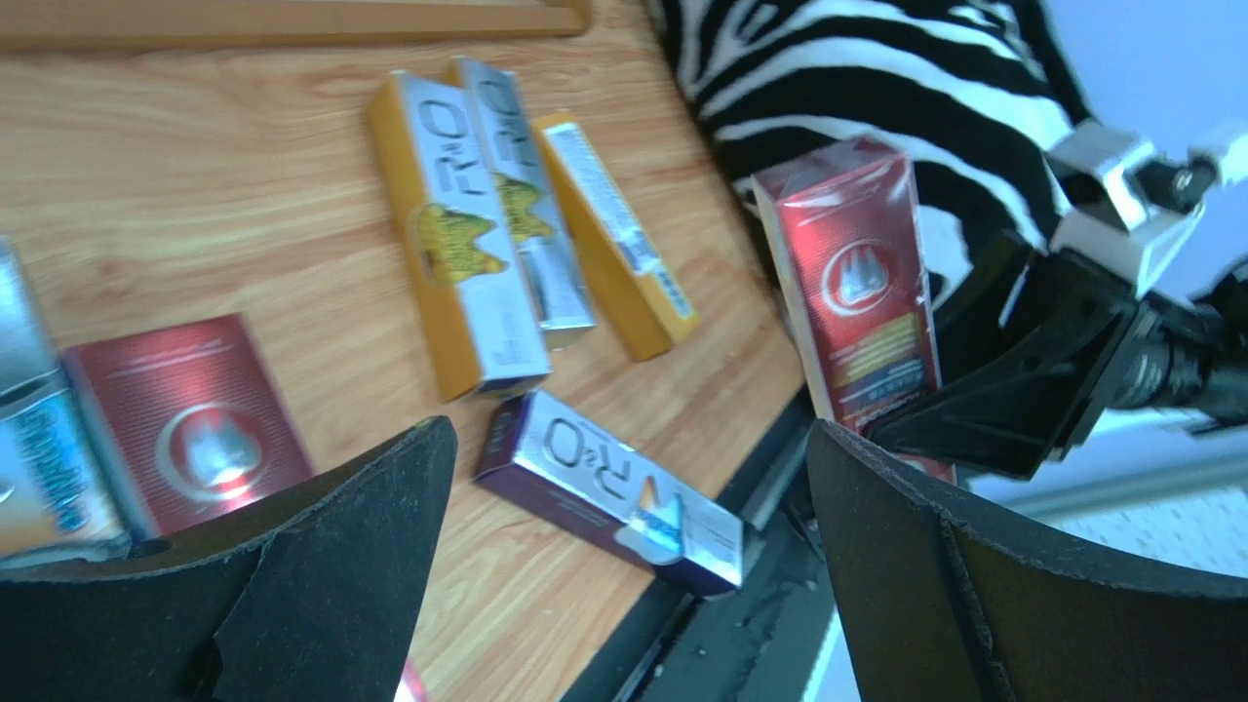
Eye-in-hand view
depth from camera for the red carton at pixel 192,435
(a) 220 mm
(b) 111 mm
a
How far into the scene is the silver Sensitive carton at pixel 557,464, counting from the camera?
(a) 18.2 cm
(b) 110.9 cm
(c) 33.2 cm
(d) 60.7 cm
c
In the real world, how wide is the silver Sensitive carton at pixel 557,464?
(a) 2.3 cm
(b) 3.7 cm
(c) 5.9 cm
c
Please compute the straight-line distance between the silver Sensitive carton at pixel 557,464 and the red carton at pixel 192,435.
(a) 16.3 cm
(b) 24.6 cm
a
